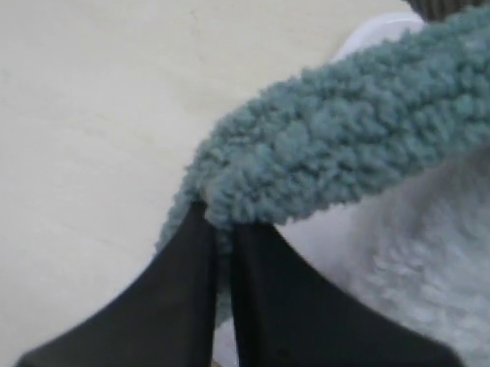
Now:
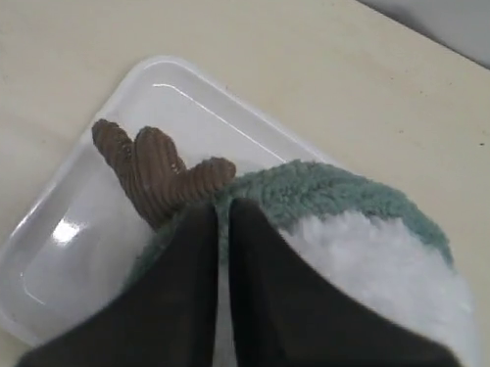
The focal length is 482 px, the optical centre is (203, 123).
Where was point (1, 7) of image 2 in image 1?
out of view
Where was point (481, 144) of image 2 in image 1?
out of view
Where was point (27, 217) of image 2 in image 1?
hidden
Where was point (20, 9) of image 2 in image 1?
out of view
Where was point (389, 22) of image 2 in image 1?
out of view
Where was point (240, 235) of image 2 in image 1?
on the gripper
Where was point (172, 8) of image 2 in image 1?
out of view
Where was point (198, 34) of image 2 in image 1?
out of view
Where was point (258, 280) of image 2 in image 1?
on the gripper
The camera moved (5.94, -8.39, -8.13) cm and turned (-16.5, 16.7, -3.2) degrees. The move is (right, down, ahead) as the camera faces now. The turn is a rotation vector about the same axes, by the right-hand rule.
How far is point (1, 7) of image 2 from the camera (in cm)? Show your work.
Same point in image 1: out of view, so can't triangulate
Depth ≈ 33.0 cm
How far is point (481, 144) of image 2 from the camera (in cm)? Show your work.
Same point in image 1: out of view, so can't triangulate
Depth ≈ 38.2 cm
